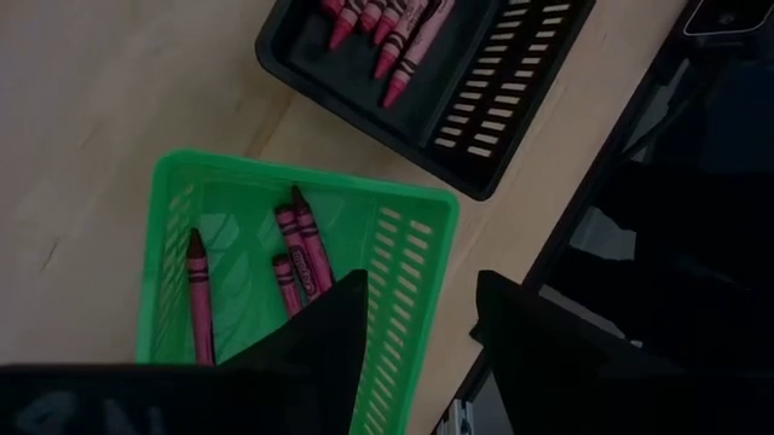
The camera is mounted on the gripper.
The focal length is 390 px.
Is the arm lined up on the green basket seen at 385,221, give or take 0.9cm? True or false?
False.
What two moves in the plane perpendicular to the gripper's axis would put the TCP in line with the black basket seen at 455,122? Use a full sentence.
The in-plane displacement from the gripper axis to the black basket seen at 455,122 amounts to 2.3cm right and 3.4cm up.
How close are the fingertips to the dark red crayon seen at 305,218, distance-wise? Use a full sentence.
Distance from the claw tips to the dark red crayon seen at 305,218 is estimated at 9.6cm.
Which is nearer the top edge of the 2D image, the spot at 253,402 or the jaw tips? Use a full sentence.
The jaw tips are nearer the top of the 2D image than the spot at 253,402.
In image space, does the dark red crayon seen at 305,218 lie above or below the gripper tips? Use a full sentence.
The dark red crayon seen at 305,218 appears above the gripper tips in the 2D image.
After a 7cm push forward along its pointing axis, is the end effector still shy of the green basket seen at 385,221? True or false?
True.
